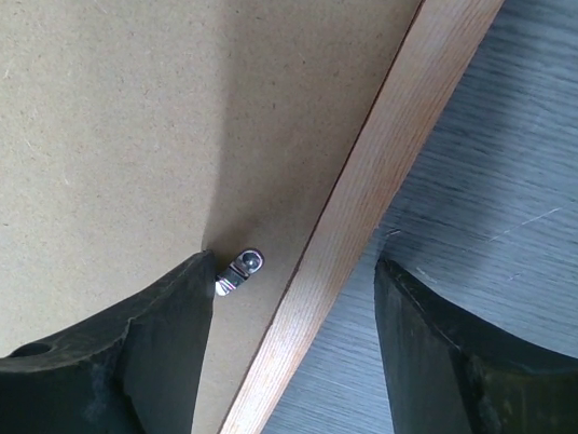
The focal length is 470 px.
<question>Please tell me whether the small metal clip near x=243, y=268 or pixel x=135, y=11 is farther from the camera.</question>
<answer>small metal clip near x=243, y=268</answer>
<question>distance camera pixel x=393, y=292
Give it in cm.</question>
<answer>11.8</answer>
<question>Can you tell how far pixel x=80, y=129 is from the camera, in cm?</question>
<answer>14.2</answer>
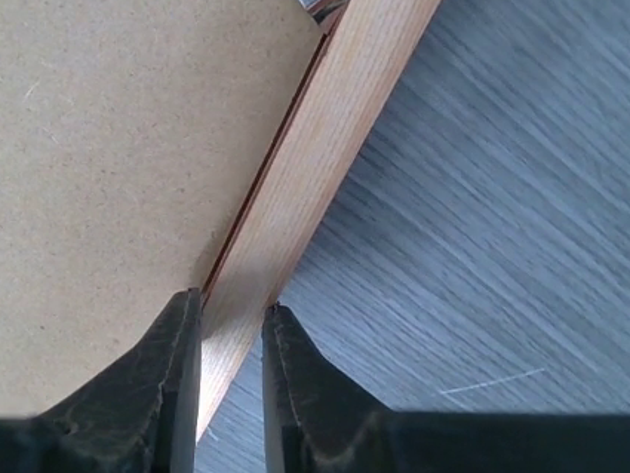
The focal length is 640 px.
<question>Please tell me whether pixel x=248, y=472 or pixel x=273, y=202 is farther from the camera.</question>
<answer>pixel x=248, y=472</answer>
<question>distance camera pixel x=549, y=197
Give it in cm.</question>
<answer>15.2</answer>
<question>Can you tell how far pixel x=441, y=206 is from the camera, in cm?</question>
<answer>15.3</answer>
